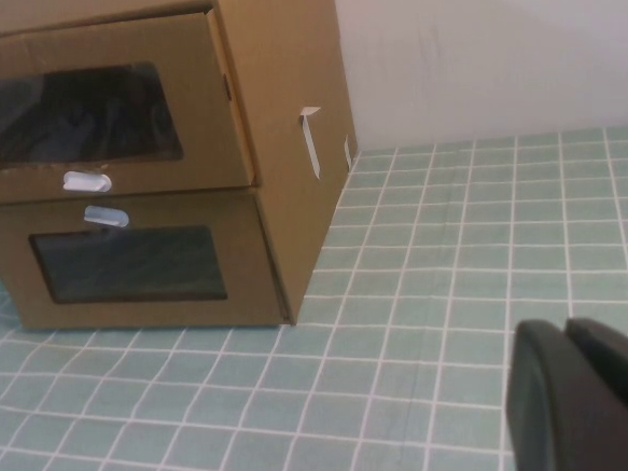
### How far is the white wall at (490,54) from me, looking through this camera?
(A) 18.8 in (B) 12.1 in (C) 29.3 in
C

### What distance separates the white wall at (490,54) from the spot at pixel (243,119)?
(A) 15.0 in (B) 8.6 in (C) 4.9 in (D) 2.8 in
A

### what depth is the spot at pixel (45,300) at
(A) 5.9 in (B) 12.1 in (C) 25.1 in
C

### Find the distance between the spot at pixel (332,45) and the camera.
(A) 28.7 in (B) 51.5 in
A

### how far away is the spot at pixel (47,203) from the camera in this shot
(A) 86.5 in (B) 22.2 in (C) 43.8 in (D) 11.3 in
B

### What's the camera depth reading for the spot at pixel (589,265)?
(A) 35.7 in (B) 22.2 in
B

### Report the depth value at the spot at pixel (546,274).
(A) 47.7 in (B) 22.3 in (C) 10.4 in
B

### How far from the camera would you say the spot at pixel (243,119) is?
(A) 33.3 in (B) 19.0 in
B

